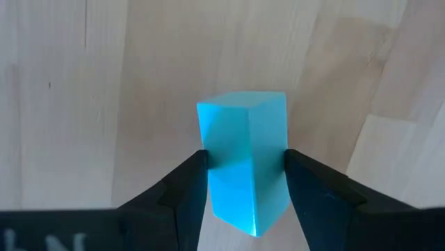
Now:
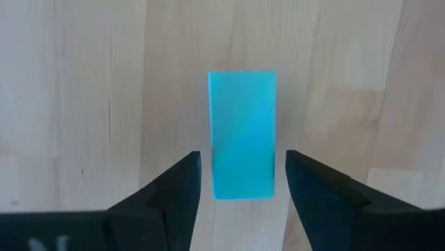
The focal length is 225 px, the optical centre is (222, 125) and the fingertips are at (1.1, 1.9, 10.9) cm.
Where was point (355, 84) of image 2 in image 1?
[368, 17]
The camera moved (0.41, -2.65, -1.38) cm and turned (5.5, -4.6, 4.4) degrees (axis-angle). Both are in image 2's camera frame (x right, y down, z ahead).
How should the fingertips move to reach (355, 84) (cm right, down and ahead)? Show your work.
Match in image 1: (368, 17)
Lens distortion: small
Without the rotation = (368, 17) rotated by (-5.5, 4.6, -4.4) degrees = (380, 26)
Disparity in y = 26 - 84 = -58 px
Pixels from centre = 26 - 125 = -99 px
Depth = (focal length * move down - pixels from centre * move ahead) / disparity = (225 * (-2.65) - (-99) * (-1.38)) / (-58) = (-596.25 - 136.62) / (-58) = -732.87 / (-58) = 12.6 cm
Right of the camera = (x - centre x) * depth / focal length = (355 - 222) * 12.6 / 225 = 7.4 cm
Down from the camera = (y - centre y) * depth / focal length = (84 - 125) * 12.6 / 225 = -2.3 cm
Offset = (right, down, depth) - fingertips = (7.4, -2.3, 12.6) - (1.1, 1.9, 10.9) = (6.3, -4.2, 1.7) cm
Between the fingers? no
